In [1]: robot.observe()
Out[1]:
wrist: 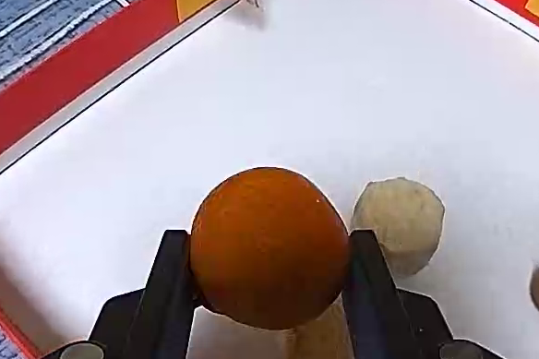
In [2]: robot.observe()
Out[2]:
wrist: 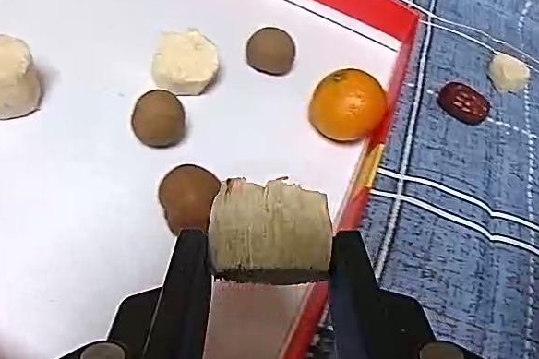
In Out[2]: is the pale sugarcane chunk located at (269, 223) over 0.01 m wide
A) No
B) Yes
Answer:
B
